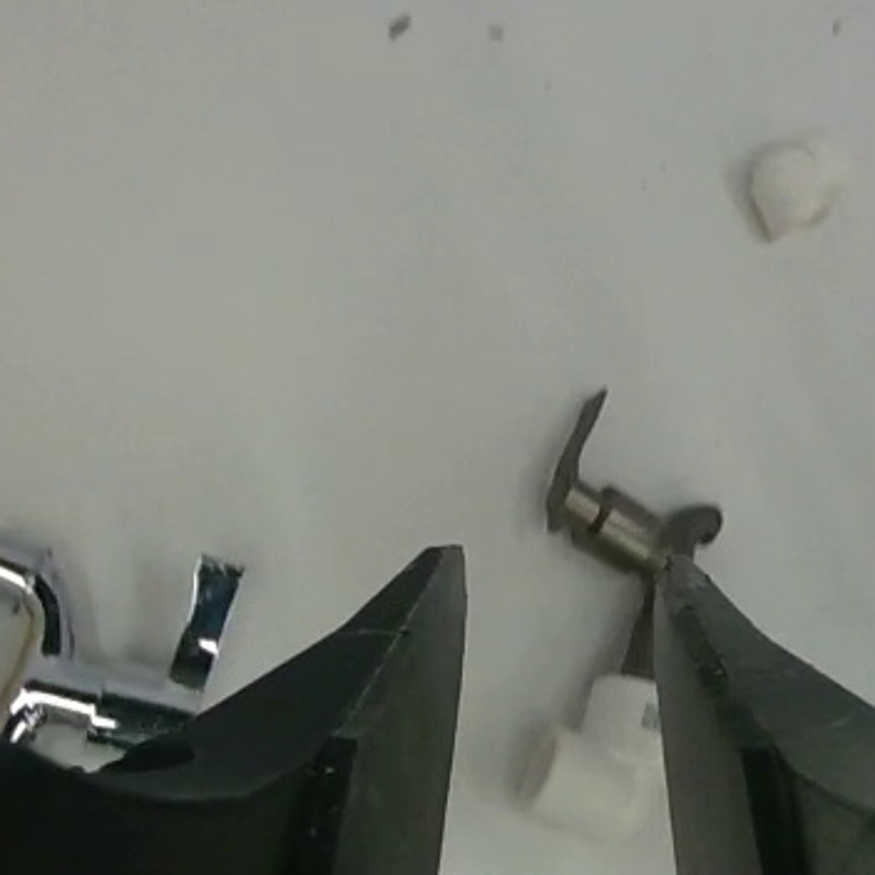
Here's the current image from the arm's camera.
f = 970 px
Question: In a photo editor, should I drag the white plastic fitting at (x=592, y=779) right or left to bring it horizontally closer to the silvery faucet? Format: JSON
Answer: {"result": "left"}

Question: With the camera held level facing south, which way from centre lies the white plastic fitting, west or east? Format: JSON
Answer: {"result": "west"}

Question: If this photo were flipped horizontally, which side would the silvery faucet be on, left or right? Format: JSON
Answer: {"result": "right"}

